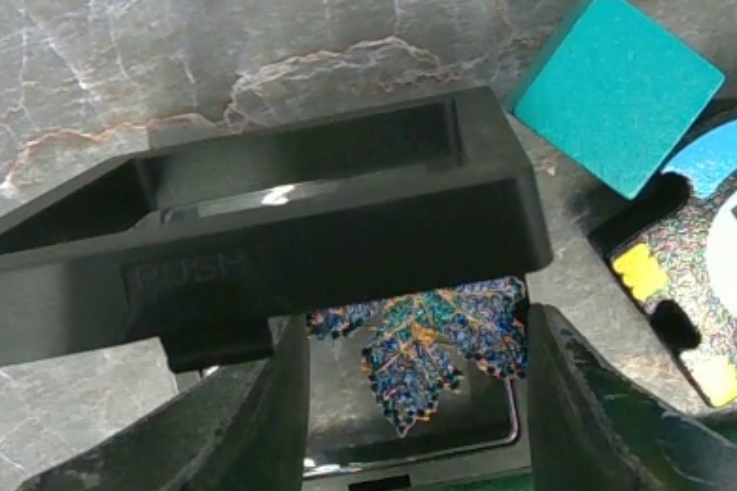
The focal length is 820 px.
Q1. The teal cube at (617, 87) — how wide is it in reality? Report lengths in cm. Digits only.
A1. 2.6

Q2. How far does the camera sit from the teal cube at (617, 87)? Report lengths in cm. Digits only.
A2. 12.9

